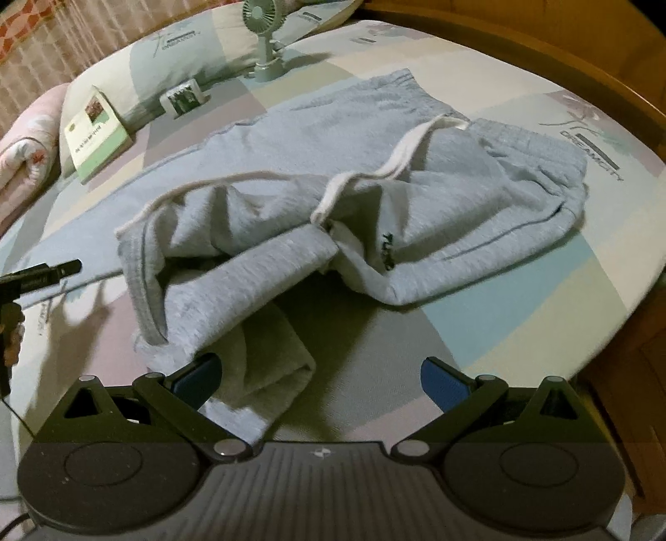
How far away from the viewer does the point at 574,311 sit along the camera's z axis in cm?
18.3

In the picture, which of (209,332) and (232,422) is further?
(232,422)

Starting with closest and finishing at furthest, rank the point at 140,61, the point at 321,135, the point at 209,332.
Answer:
the point at 209,332 → the point at 321,135 → the point at 140,61

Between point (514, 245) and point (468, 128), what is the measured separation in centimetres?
14.5

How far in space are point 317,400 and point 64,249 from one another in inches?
20.93

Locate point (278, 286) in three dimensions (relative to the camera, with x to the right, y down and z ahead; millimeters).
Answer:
(-23, 0, 157)

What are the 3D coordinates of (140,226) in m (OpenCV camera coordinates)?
(-0.101, -0.033, 0.148)

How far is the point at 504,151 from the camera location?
9.50 inches

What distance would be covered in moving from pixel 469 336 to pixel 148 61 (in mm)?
857

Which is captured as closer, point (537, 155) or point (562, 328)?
point (562, 328)

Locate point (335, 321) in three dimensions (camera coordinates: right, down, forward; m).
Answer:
(0.009, 0.026, 0.229)

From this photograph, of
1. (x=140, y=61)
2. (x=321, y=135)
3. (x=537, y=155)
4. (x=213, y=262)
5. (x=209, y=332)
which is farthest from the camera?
(x=140, y=61)

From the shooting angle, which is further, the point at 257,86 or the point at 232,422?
the point at 257,86

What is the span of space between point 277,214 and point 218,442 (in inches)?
5.66

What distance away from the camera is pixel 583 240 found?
0.665 feet

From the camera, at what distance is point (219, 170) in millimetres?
372

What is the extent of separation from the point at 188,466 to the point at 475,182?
259 mm

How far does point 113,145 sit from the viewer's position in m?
0.536

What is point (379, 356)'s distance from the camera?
20.9cm

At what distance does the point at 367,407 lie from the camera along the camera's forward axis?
0.634ft

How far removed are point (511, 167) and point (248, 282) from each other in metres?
0.254

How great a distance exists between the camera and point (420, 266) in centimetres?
22.5

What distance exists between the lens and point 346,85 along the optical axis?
430mm
